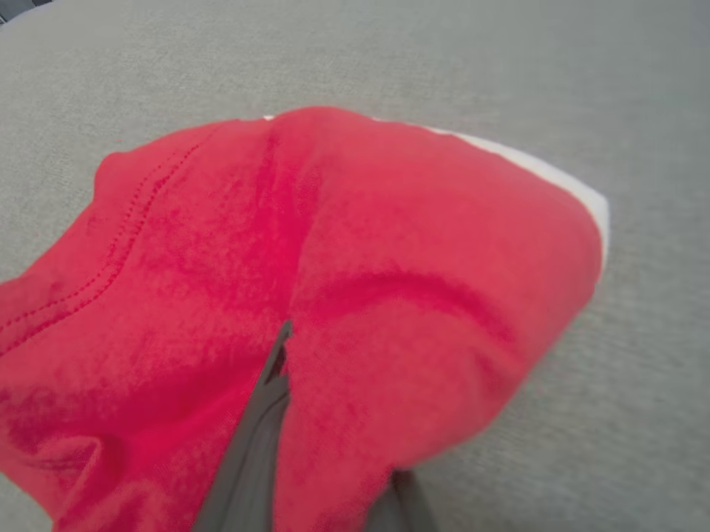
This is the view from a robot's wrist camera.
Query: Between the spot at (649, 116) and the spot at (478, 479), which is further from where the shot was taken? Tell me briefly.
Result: The spot at (649, 116), I'd say.
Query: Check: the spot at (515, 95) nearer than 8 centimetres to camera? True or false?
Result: false
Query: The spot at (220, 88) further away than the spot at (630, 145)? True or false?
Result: true
